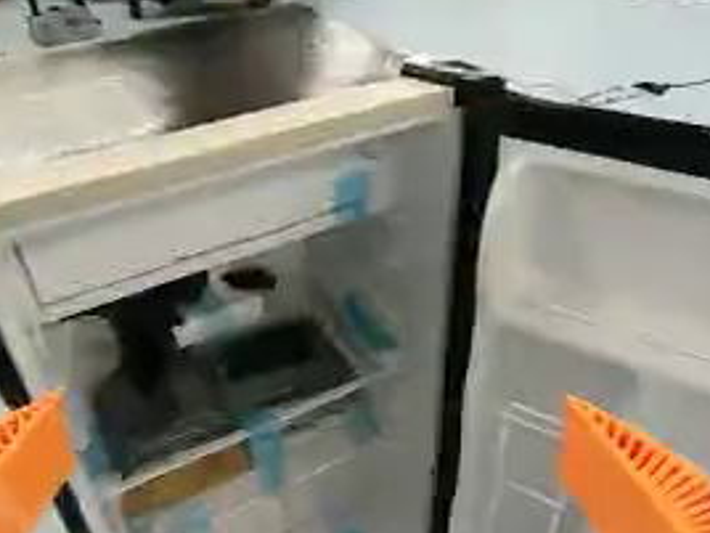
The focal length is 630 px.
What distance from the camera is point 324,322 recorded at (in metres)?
0.874

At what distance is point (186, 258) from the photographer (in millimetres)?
587

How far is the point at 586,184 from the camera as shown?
52.6 cm

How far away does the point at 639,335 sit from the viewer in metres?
0.529

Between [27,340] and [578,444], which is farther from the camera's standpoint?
[27,340]

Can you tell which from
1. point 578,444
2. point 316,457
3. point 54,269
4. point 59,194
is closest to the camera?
point 578,444

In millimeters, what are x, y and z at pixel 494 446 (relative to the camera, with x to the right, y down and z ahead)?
(144, 189, 659)

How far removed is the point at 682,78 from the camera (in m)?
2.921

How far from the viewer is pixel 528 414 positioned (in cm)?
61.1

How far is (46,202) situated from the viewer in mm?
418

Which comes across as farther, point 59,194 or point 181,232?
point 181,232

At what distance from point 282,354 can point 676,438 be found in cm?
46.5

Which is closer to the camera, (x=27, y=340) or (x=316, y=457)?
(x=27, y=340)

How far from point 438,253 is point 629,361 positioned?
20.2 cm

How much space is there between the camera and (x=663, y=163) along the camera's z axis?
1.583 ft

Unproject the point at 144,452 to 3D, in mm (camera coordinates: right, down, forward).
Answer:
(-231, 207, 680)

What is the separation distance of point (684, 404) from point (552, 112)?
0.257 metres

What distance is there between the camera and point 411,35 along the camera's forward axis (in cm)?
354.6

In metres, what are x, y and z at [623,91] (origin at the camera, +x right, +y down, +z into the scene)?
(1.154, -0.741, 2.780)

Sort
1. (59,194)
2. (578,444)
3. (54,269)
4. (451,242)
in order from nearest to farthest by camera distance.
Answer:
(578,444), (59,194), (54,269), (451,242)

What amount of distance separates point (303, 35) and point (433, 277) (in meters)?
0.304

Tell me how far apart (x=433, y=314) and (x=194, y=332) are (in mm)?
344

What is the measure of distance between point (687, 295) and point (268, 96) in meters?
0.383
